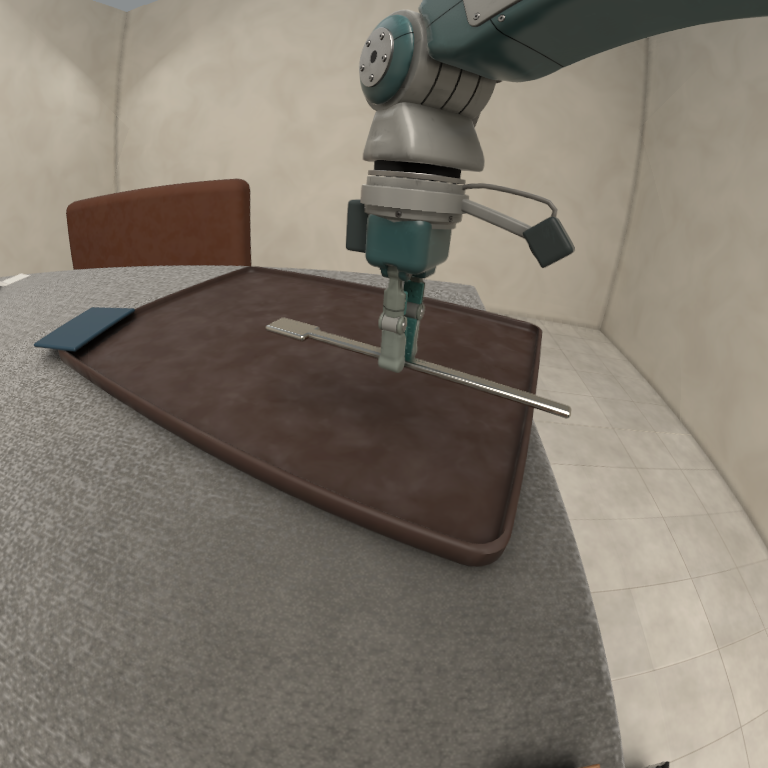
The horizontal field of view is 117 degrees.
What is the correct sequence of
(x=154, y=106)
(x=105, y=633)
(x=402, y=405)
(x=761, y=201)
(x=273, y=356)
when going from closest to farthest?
1. (x=105, y=633)
2. (x=402, y=405)
3. (x=273, y=356)
4. (x=761, y=201)
5. (x=154, y=106)

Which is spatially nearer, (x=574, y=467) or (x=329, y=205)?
(x=574, y=467)

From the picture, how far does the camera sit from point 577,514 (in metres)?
1.185

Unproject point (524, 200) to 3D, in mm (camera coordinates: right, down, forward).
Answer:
(1046, -1366, 2452)

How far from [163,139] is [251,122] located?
846mm

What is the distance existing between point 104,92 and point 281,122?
5.800 ft

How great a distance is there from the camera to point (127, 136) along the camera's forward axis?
228.7 centimetres

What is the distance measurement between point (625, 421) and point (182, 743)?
2.125 metres

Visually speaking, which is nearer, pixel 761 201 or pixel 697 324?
pixel 761 201

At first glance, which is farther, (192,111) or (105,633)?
(192,111)

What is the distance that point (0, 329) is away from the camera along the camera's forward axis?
53.2 cm

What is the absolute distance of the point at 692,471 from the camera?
54.33 inches

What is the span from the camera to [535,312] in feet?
9.511

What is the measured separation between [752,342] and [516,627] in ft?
6.604

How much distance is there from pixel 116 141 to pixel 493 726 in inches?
159.85

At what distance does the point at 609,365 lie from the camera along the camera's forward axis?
7.553 feet

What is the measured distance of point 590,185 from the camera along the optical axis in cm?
230.9

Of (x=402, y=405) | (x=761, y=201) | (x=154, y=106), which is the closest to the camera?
(x=402, y=405)

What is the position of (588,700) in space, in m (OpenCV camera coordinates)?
(0.129, 0.200, 0.154)

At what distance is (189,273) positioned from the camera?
850 mm

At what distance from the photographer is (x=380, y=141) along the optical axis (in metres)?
0.189

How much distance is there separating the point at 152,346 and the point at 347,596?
452mm

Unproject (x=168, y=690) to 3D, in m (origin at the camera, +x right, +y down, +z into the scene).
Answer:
(-0.128, 0.182, 0.145)
